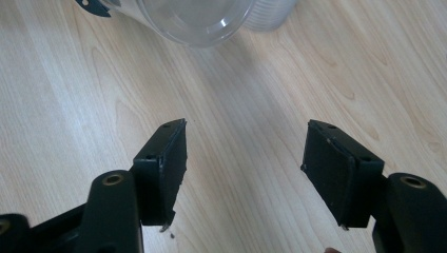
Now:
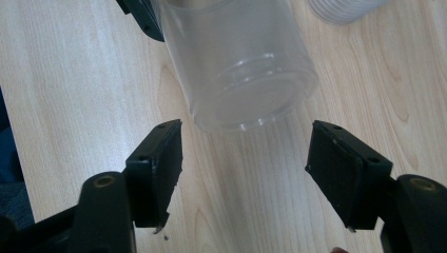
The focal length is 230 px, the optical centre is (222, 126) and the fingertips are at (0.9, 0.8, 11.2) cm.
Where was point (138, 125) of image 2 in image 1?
[103, 160]
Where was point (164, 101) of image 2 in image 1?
[124, 132]
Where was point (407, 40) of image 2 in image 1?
[330, 31]
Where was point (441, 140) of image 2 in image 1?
[390, 108]
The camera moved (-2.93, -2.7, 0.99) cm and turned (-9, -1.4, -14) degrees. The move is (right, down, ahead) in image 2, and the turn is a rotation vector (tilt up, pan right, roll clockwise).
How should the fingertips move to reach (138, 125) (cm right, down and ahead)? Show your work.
Same point in image 1: (103, 160)
Lens distortion: small
Corrected for the turn = (103, 160) rotated by (9, 1.4, 14) degrees = (110, 95)
Disparity in y = 95 − 125 = -30 px
Pixels from centre = 95 − 126 = -31 px
Depth = (focal length × move down − pixels from centre × move ahead) / disparity = (230 × (-2.7) − (-31) × 0.99) / (-30) = (-621 − (-30.69)) / (-30) = -590.31 / (-30) = 19.7 cm
Right of the camera = (x − centre x) × depth / focal length = (138 − 222) × 19.7 / 230 = -7.2 cm
Down from the camera = (y − centre y) × depth / focal length = (125 − 126) × 19.7 / 230 = -0.1 cm
From the fingertips = (right, down, depth) − fingertips = (-7.2, -0.1, 19.7) − (0.9, 0.8, 11.2) = (-8.1, -0.9, 8.5) cm
Is that point where the fingertips would close? no
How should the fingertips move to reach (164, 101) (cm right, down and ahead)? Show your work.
Same point in image 1: (124, 132)
Lens distortion: small
Corrected for the turn = (124, 132) rotated by (9, 1.4, 14) degrees = (135, 73)
Disparity in x = 135 − 164 = -29 px
Pixels from centre = 135 − 222 = -87 px
Depth = (focal length × move right − pixels from centre × move ahead) / disparity = (230 × (-2.93) − (-87) × 0.99) / (-29) = (-673.9 − (-86.13)) / (-29) = -587.77 / (-29) = 20.3 cm
Right of the camera = (x − centre x) × depth / focal length = (164 − 222) × 20.3 / 230 = -5.1 cm
Down from the camera = (y − centre y) × depth / focal length = (101 − 126) × 20.3 / 230 = -2.2 cm
From the fingertips = (right, down, depth) − fingertips = (-5.1, -2.2, 20.3) − (0.9, 0.8, 11.2) = (-6.0, -3.0, 9.1) cm
Is that point where the fingertips would close? no
